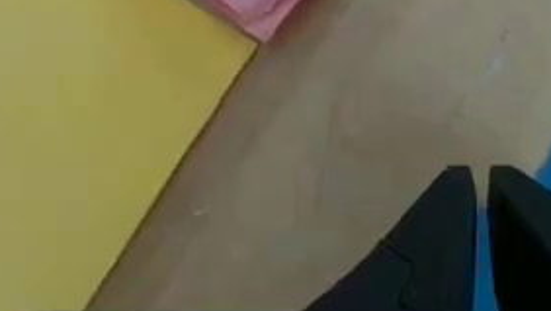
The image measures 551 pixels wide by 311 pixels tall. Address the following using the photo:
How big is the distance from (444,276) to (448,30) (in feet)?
0.20

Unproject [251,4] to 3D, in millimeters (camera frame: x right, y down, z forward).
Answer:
(-4, -28, 121)

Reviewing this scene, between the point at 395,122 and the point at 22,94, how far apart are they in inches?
2.77

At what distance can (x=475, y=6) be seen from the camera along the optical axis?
0.11 meters

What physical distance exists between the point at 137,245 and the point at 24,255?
0.02m

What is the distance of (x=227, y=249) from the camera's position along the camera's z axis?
0.12m

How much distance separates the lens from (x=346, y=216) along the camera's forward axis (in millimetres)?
117

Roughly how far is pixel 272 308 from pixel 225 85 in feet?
0.14

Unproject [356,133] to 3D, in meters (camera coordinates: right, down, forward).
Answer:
(0.015, -0.004, 0.117)

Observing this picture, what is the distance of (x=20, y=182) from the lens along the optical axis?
0.425 ft

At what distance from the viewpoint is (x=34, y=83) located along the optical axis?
129mm

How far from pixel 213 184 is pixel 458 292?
6.6cm

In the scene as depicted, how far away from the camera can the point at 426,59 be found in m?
0.11

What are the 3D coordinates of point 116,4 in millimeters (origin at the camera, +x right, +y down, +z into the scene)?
(-30, -29, 127)

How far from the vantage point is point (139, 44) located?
0.13 metres

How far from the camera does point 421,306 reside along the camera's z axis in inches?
2.40

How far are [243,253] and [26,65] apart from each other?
55mm

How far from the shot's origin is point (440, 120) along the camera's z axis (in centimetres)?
11.4
